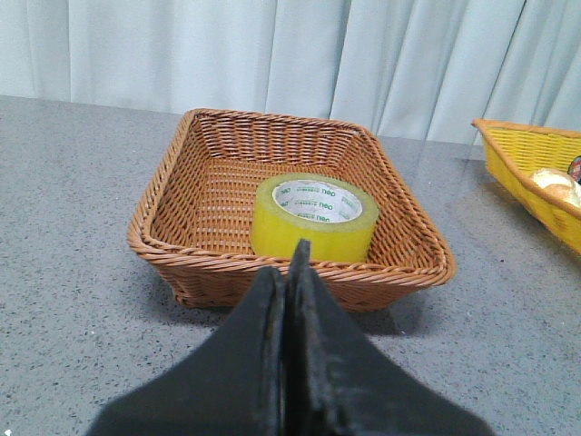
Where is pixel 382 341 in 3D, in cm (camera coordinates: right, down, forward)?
(7.0, 11.1, 34.4)

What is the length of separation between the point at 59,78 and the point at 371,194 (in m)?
0.544

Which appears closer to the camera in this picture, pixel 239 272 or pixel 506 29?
pixel 239 272

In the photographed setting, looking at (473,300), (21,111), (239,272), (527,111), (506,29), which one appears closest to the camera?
(239,272)

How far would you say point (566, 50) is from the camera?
77.8cm

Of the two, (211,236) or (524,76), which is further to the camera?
(524,76)

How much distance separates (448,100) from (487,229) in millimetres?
338

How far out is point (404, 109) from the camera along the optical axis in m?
0.802

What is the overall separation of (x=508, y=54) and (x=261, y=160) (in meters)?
0.487

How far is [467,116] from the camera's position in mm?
815

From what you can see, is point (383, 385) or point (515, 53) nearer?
point (383, 385)

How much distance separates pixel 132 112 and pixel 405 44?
1.528 ft

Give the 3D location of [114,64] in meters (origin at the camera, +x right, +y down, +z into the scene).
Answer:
(-0.281, -0.212, 0.715)

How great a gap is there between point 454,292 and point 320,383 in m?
0.386

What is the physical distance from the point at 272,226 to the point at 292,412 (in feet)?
0.955

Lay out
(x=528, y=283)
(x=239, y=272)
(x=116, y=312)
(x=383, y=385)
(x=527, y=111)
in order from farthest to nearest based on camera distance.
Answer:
(x=527, y=111) > (x=528, y=283) > (x=116, y=312) > (x=239, y=272) > (x=383, y=385)

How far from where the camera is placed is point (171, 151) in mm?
450

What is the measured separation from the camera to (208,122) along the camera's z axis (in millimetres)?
579

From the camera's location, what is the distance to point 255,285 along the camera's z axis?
0.100 meters

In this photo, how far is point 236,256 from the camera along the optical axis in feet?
0.989

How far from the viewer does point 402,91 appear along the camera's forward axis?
0.783m

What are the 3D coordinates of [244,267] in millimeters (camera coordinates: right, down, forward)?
(-31, 46, 295)

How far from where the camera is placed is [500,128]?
2.269 ft
